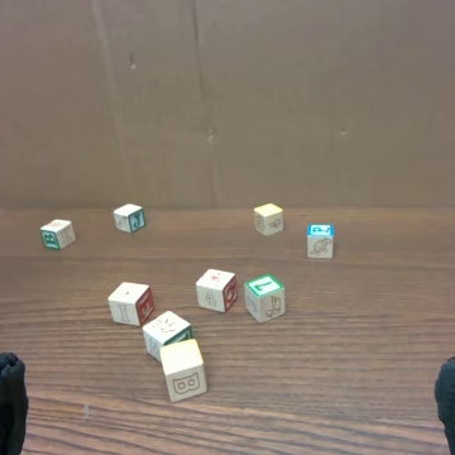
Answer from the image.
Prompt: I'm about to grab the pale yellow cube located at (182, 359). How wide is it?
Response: 30 mm.

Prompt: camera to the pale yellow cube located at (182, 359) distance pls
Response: 313 mm.

